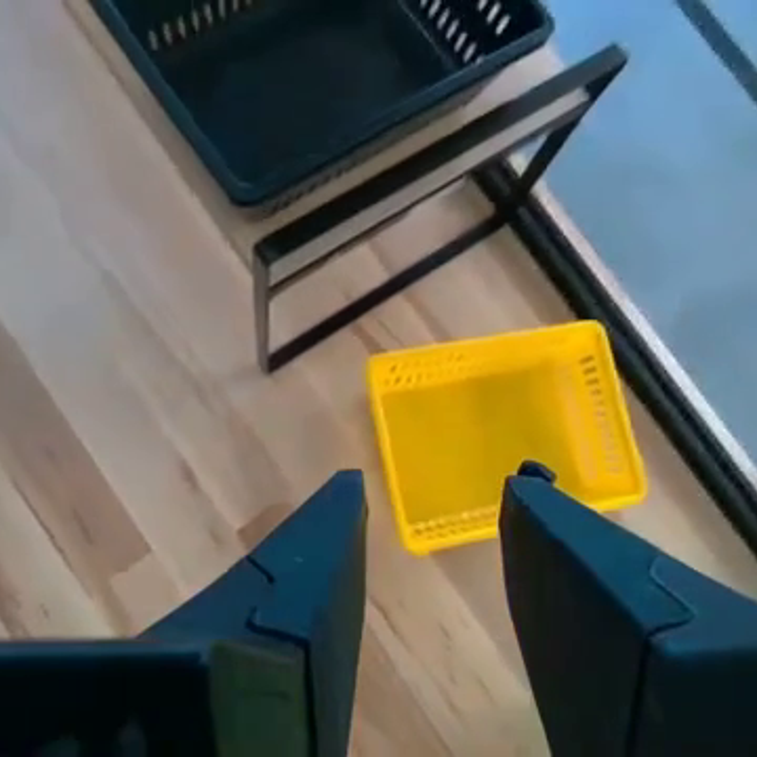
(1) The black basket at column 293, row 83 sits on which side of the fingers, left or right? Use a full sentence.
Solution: From the hand's current position, the black basket at column 293, row 83 is to the left.
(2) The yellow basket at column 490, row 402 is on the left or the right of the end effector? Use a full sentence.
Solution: Horizontally, the yellow basket at column 490, row 402 is offset from the gripper to the right.
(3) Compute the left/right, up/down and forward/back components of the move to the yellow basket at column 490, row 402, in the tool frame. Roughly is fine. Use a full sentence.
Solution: In the end effector's frame, the offset from the fingertips to the yellow basket at column 490, row 402 is 7 centimeters to the right, 12 centimeters down and 32 centimeters forward.
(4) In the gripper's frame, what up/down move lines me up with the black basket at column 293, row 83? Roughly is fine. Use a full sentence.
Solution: The up/down offset of the black basket at column 293, row 83 from the tool axis, in the end effector's frame, is 7 centimeters up.
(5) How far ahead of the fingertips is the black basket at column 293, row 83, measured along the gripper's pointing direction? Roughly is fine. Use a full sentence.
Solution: For the fingertips to be even with the black basket at column 293, row 83, the arm must advance 26 centimeters.
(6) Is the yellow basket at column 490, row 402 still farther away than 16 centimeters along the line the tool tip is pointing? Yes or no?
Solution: yes
